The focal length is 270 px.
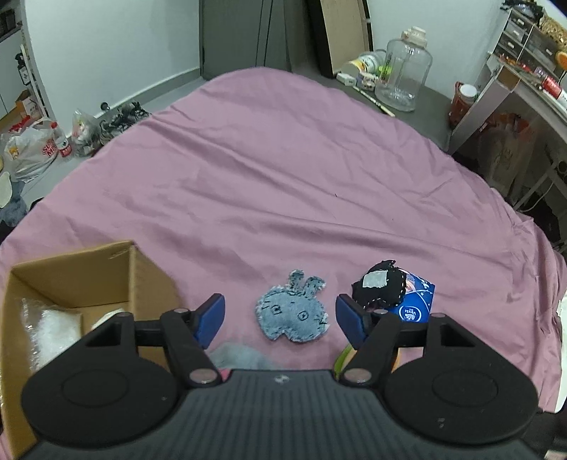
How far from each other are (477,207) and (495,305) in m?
0.16

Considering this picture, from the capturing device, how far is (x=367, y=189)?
1.114 feet

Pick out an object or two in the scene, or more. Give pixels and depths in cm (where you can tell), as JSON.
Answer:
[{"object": "black fabric toy", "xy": [381, 287], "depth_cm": 22.7}, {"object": "clear jug", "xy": [404, 81]}, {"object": "clear plastic bag", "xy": [42, 329]}, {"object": "bed", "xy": [283, 170], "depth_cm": 33.9}, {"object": "desk", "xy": [481, 114], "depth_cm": 39.9}, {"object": "blue tissue pack", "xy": [414, 304], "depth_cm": 22.7}]

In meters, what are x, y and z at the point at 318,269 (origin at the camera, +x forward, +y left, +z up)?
(0.265, -0.038, -0.034)

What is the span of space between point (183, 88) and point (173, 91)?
6.5cm

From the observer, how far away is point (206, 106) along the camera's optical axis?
411mm

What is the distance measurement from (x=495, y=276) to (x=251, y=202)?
1.164ft

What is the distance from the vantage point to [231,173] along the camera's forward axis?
32.9 centimetres

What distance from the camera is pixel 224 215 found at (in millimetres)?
286

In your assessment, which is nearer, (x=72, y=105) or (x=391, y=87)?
(x=391, y=87)

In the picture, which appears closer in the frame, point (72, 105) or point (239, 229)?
point (239, 229)

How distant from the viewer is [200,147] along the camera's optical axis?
0.35m

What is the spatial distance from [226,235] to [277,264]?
62mm

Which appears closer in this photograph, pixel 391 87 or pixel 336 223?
pixel 336 223

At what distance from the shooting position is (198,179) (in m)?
0.32

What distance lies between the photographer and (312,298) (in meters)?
0.24

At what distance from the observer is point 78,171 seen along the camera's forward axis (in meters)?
0.31

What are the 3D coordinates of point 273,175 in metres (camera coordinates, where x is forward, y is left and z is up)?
(0.330, 0.009, 0.078)
